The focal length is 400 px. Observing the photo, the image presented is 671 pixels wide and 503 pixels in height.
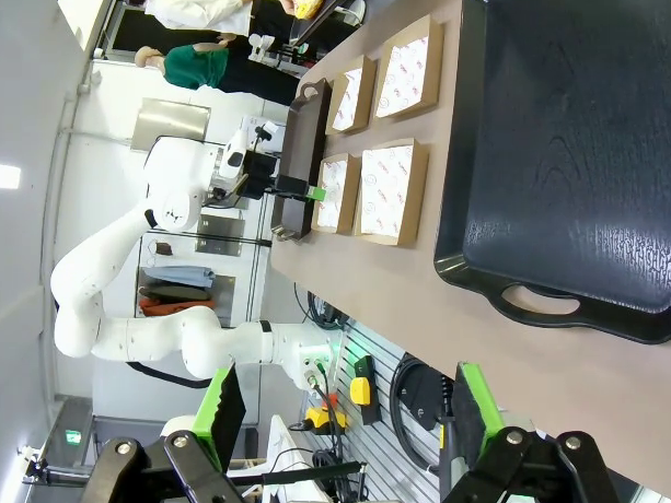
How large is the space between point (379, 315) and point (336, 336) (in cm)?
45.2

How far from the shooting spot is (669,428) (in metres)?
0.19

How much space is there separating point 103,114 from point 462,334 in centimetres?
410.7

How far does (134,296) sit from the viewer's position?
374.2 cm

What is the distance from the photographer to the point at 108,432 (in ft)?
11.61

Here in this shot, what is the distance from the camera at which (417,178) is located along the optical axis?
0.51 m

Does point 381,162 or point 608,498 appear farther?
point 381,162

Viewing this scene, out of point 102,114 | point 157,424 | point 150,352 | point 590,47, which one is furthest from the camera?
point 157,424

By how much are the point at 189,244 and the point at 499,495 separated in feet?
13.76

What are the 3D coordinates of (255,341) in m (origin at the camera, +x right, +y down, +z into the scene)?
(-0.202, 0.227, 0.971)

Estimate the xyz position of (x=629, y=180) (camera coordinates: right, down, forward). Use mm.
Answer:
(228, -57, 246)

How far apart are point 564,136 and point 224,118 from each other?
13.009 feet

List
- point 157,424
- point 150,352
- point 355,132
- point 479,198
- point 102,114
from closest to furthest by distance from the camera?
1. point 479,198
2. point 355,132
3. point 150,352
4. point 102,114
5. point 157,424

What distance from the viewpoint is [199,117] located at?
146.79 inches

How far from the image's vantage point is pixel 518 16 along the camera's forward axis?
359mm

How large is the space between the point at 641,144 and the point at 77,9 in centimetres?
428.9

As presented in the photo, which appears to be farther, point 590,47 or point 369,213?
point 369,213

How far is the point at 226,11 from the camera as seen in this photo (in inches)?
72.87

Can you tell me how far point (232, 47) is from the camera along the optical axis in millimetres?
2509

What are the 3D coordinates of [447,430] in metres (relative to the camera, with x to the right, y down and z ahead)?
(0.170, 0.272, 0.547)

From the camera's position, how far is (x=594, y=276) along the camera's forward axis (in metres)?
0.27

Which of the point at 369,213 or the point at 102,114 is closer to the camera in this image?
the point at 369,213

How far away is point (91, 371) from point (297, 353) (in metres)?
3.60
